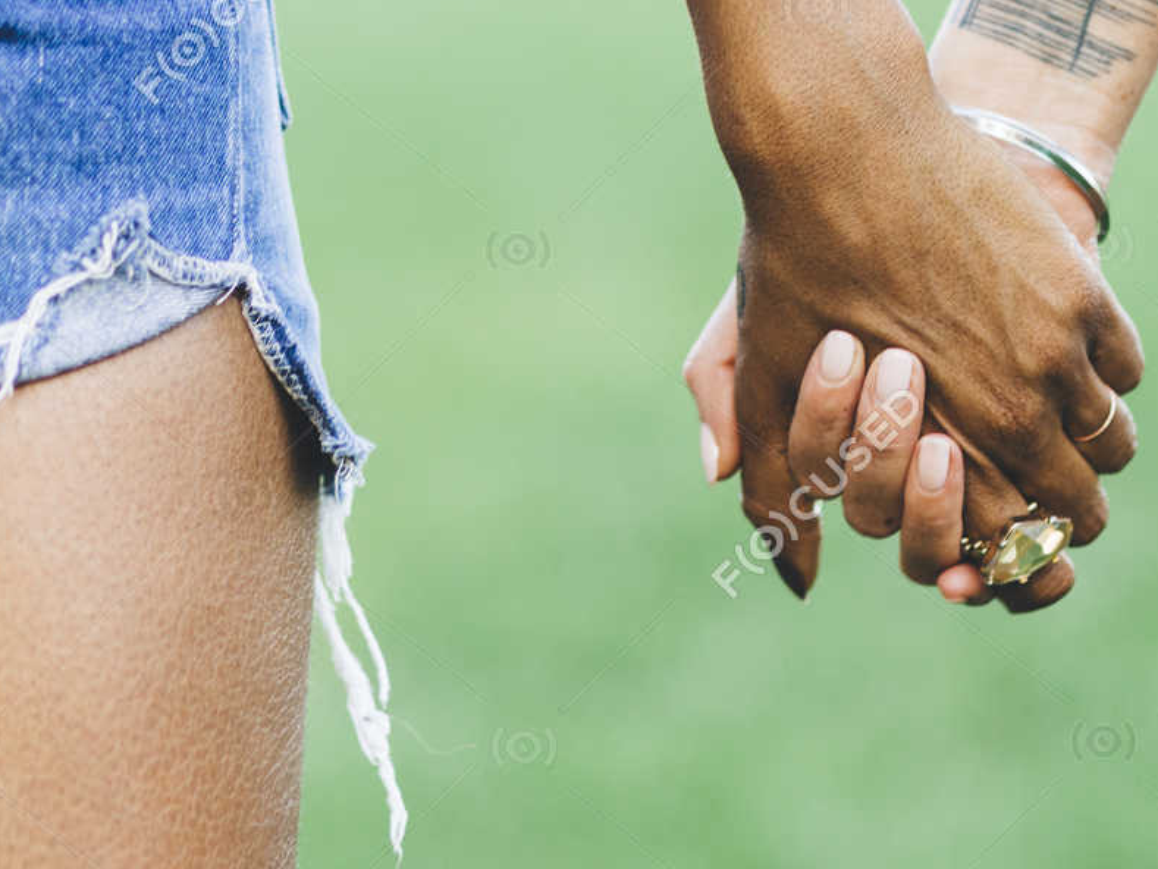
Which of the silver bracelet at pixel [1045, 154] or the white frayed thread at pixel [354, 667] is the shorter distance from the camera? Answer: The white frayed thread
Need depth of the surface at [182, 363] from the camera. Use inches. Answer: 33.3in
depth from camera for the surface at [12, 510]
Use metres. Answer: 0.825m
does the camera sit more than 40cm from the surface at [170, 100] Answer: Yes
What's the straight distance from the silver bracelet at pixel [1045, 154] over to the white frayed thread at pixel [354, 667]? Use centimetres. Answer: 28.8cm
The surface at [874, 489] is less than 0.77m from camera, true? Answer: No
